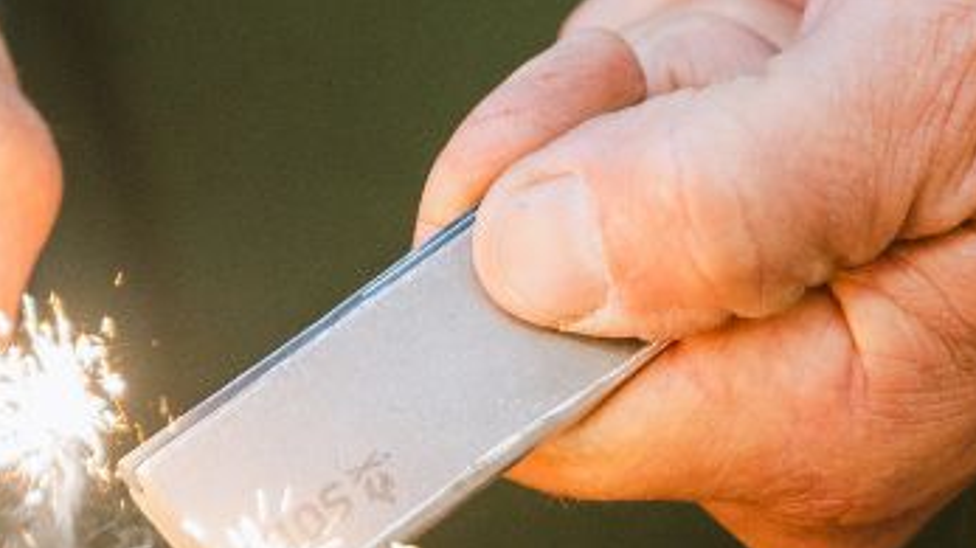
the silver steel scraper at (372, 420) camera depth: 550 mm.
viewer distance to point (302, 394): 552 mm.
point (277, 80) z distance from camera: 764 mm.
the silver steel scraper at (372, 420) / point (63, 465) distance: 75 mm.
